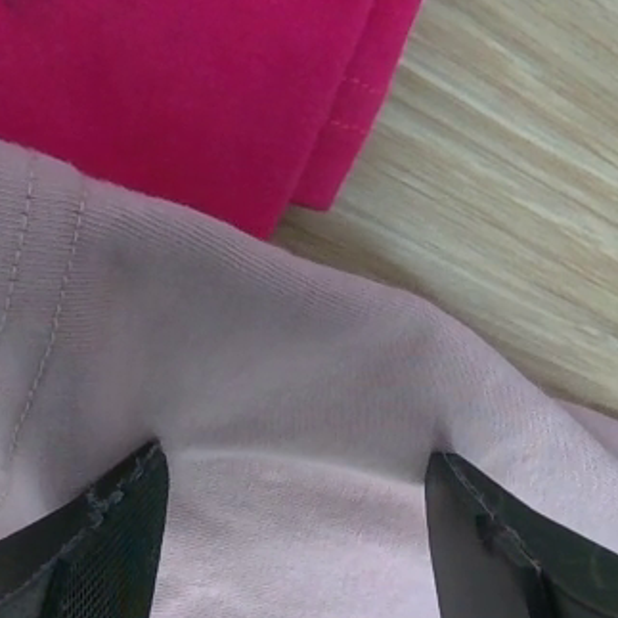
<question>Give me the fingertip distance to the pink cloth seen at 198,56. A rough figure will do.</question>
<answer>8 centimeters away.</answer>
